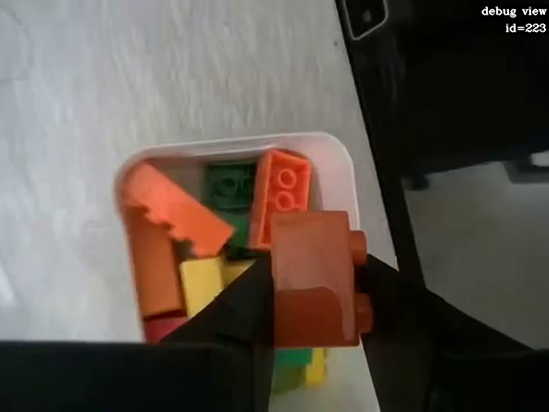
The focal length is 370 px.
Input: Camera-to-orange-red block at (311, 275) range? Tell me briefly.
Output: Roughly 87 mm from the viewpoint.
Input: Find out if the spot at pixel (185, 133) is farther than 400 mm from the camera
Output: nope
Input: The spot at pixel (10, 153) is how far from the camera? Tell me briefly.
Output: Depth: 235 mm.
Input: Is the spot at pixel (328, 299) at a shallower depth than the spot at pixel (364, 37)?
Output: yep
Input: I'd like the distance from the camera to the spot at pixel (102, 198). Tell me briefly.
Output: The depth is 254 mm.
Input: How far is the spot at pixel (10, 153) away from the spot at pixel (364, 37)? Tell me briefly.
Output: It comes to 274 mm.
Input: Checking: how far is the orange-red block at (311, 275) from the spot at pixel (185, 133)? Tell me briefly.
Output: I get 214 mm.
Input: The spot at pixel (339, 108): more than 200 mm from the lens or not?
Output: yep
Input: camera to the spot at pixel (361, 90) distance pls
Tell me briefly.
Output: Approximately 326 mm.
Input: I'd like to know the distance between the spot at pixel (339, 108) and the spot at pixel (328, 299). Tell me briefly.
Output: Approximately 260 mm.
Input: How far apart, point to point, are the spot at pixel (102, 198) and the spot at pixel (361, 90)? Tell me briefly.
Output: roughly 229 mm
